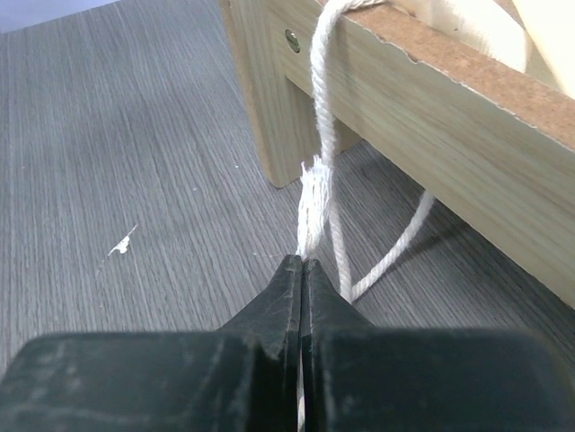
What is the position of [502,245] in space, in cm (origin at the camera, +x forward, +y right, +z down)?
(11.4, 6.6, 0.9)

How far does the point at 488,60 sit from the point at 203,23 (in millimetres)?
338

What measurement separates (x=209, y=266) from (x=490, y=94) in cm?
16.3

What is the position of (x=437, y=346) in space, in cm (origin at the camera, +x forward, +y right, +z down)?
(3.3, 1.3, 1.2)

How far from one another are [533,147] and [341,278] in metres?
0.12

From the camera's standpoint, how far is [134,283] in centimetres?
21.4

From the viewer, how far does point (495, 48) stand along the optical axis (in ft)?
0.31

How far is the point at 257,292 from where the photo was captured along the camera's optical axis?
200 millimetres

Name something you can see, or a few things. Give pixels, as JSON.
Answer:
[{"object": "white cord", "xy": [322, 171]}]

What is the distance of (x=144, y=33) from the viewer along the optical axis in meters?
0.37

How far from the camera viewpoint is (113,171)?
0.27 metres

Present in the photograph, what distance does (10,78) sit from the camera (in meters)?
0.36

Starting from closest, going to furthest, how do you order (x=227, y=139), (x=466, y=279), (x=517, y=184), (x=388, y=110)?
(x=517, y=184)
(x=388, y=110)
(x=466, y=279)
(x=227, y=139)

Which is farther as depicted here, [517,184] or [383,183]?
[383,183]

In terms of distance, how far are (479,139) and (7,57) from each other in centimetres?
44.2

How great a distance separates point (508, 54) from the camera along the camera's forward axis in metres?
0.10

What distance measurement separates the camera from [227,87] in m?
0.31

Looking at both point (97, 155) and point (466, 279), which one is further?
point (97, 155)
